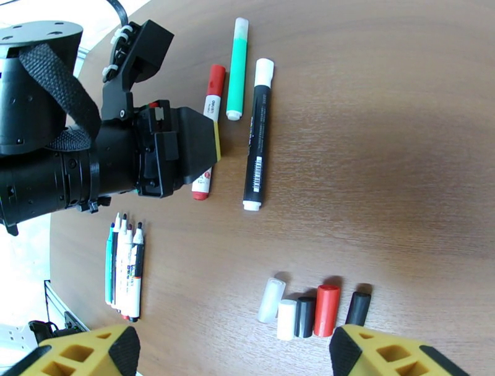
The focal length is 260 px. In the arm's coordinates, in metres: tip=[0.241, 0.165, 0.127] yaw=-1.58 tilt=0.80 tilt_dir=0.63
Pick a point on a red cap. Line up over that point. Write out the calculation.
Red cap: pixel (327, 294)
Spot straight below the gripper: (320, 290)
Offset right in the image ≈ 0.006 m
Offset up in the image ≈ -0.003 m
Image right, in the arm's axes = (cos(yaw), sin(yaw)) = (cos(-1.58), sin(-1.58)) = (-0.009, -1.000)
Image up, in the arm's axes = (-sin(yaw), cos(yaw)) = (1.000, -0.009)
Move = offset right × image right + offset up × image up = 0.006 × (-0.009, -1.000) + (-0.003) × (1.000, -0.009) = (-0.003, -0.006) m
Goal = tip + move = (0.241, 0.165) + (-0.003, -0.006) = (0.238, 0.159) m
Distance to move = √((-0.003)² + (-0.006)²) = 0.007 m
Lined up before moving (within 0.02 m)? 0.007 < 0.02, so yes
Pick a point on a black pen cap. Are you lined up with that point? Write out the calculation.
Black pen cap: pixel (306, 303)
Spot straight below the gripper: (320, 290)
Offset right in the image ≈ -0.011 m
Offset up in the image ≈ -0.010 m
Image right, in the arm's axes = (cos(yaw), sin(yaw)) = (cos(-1.58), sin(-1.58)) = (-0.009, -1.000)
Image up, in the arm's axes = (-sin(yaw), cos(yaw)) = (1.000, -0.009)
Move = offset right × image right + offset up × image up = -0.011 × (-0.009, -1.000) + (-0.010) × (1.000, -0.009) = (-0.010, 0.011) m
Goal = tip + move = (0.241, 0.165) + (-0.010, 0.011) = (0.231, 0.176) m
Distance to move = √((-0.010)² + 0.011²) = 0.015 m
Lined up (within 0.02 m)? 0.015 < 0.02, so yes
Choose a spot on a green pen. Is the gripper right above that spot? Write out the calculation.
Green pen: pixel (239, 46)
Spot straight below the gripper: (320, 290)
Offset right in the image ≈ -0.062 m
Offset up in the image ≈ 0.238 m
Image right, in the arm's axes = (cos(yaw), sin(yaw)) = (cos(-1.58), sin(-1.58)) = (-0.009, -1.000)
Image up, in the arm's axes = (-sin(yaw), cos(yaw)) = (1.000, -0.009)
Move = offset right × image right + offset up × image up = -0.062 × (-0.009, -1.000) + 0.238 × (1.000, -0.009) = (0.239, 0.060) m
Goal = tip + move = (0.241, 0.165) + (0.239, 0.060) = (0.480, 0.225) m
Distance to move = √(0.239² + 0.060²) = 0.246 m
Lined up (within 0.02 m)? 0.246 ≥ 0.02, so no
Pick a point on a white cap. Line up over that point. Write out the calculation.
White cap: pixel (263, 75)
Spot straight below the gripper: (320, 290)
Offset right in the image ≈ -0.037 m
Offset up in the image ≈ 0.188 m
Image right, in the arm's axes = (cos(yaw), sin(yaw)) = (cos(-1.58), sin(-1.58)) = (-0.009, -1.000)
Image up, in the arm's axes = (-sin(yaw), cos(yaw)) = (1.000, -0.009)
Move = offset right × image right + offset up × image up = -0.037 × (-0.009, -1.000) + 0.188 × (1.000, -0.009) = (0.188, 0.035) m
Goal = tip + move = (0.241, 0.165) + (0.188, 0.035) = (0.429, 0.200) m
Distance to move = √(0.188² + 0.035²) = 0.191 m
Lined up before moving (within 0.02 m)? 0.191 ≥ 0.02, so no
